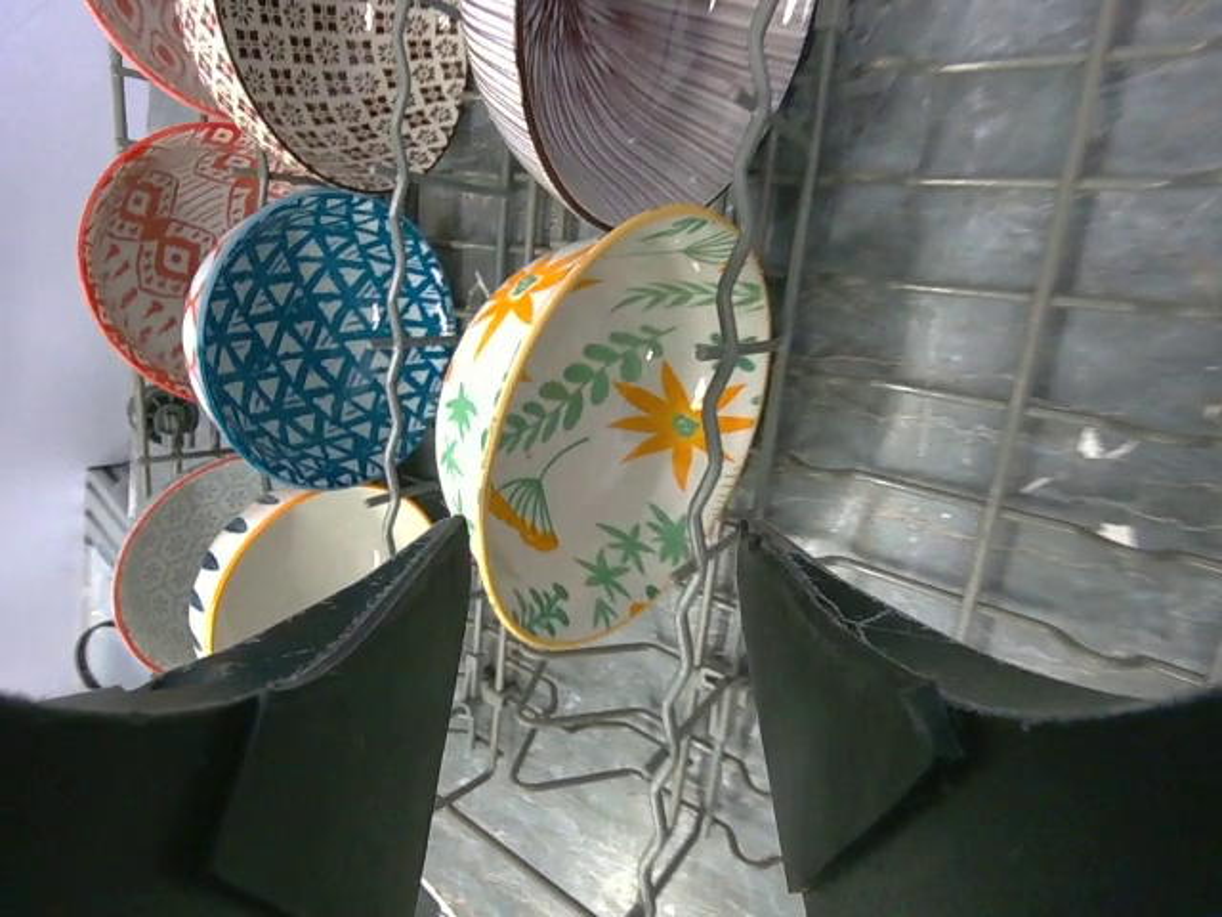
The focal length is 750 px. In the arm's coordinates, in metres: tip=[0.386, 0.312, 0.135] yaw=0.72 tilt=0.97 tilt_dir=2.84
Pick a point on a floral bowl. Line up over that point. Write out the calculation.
Floral bowl: at (298, 71)
Spot straight below the gripper: (824, 480)
Error right in the image ≈ -0.194 m
Error up in the image ≈ 0.154 m
Image right, in the arm's axes = (cos(yaw), sin(yaw)) = (cos(0.72), sin(0.72)) = (0.752, 0.659)
Image up, in the arm's axes = (-sin(yaw), cos(yaw)) = (-0.659, 0.752)
Move = error right * image right + error up * image up = -0.194 * (0.752, 0.659) + 0.154 * (-0.659, 0.752) = (-0.247, -0.012) m
Target = tip + move = (0.386, 0.312) + (-0.247, -0.012) = (0.139, 0.300) m
Distance to move = sqrt((-0.247)^2 + (-0.012)^2) = 0.247 m
Already lined up (within 0.02 m)? 0.247 >= 0.02, so no
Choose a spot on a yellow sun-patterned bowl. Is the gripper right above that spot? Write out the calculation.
Yellow sun-patterned bowl: at (569, 430)
Spot straight below the gripper: (824, 480)
Error right in the image ≈ -0.066 m
Error up in the image ≈ 0.016 m
Image right, in the arm's axes = (cos(yaw), sin(yaw)) = (cos(0.72), sin(0.72)) = (0.752, 0.659)
Image up, in the arm's axes = (-sin(yaw), cos(yaw)) = (-0.659, 0.752)
Move = error right * image right + error up * image up = -0.066 * (0.752, 0.659) + 0.016 * (-0.659, 0.752) = (-0.060, -0.031) m
Target = tip + move = (0.386, 0.312) + (-0.060, -0.031) = (0.326, 0.281) m
Distance to move = sqrt((-0.060)^2 + (-0.031)^2) = 0.068 m
Lined up (within 0.02 m)? 0.068 >= 0.02, so no
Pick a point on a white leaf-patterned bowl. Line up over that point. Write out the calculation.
White leaf-patterned bowl: at (298, 545)
Spot straight below the gripper: (824, 480)
Error right in the image ≈ -0.204 m
Error up in the image ≈ -0.038 m
Image right, in the arm's axes = (cos(yaw), sin(yaw)) = (cos(0.72), sin(0.72)) = (0.752, 0.659)
Image up, in the arm's axes = (-sin(yaw), cos(yaw)) = (-0.659, 0.752)
Move = error right * image right + error up * image up = -0.204 * (0.752, 0.659) + (-0.038) * (-0.659, 0.752) = (-0.128, -0.163) m
Target = tip + move = (0.386, 0.312) + (-0.128, -0.163) = (0.258, 0.149) m
Distance to move = sqrt((-0.128)^2 + (-0.163)^2) = 0.207 m
Already lined up (within 0.02 m)? 0.207 >= 0.02, so no
